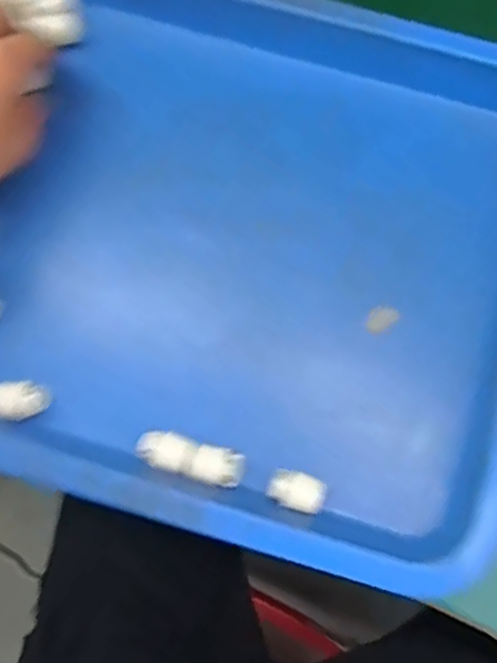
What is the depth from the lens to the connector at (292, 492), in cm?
37.7
